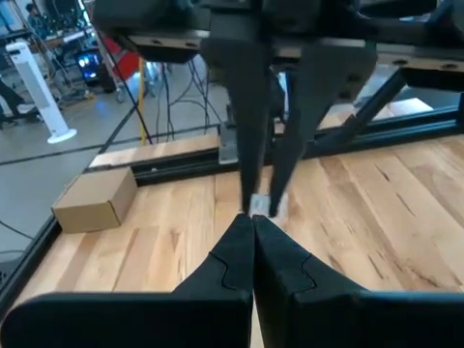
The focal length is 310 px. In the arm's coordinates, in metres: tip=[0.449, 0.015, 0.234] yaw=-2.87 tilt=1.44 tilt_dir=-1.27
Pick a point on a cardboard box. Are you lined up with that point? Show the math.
Cardboard box: at (91, 207)
Where the gripper would land if lowered vertically: below the image
Offset right in the image ~ -0.261 m
Offset up in the image ~ 0.328 m
Image right, in the arm's axes = (cos(yaw), sin(yaw)) = (cos(-2.87), sin(-2.87)) = (-0.963, -0.268)
Image up, in the arm's axes = (-sin(yaw), cos(yaw)) = (0.268, -0.963)
Move = offset right * image right + offset up * image up = -0.261 * (-0.963, -0.268) + 0.328 * (0.268, -0.963) = (0.339, -0.246) m
Goal = tip + move = (0.449, 0.015) + (0.339, -0.246) = (0.788, -0.231) m
Distance to move = sqrt(0.339**2 + (-0.246)**2) = 0.419 m
Lined up (within 0.02 m)? 0.419 >= 0.02, so no
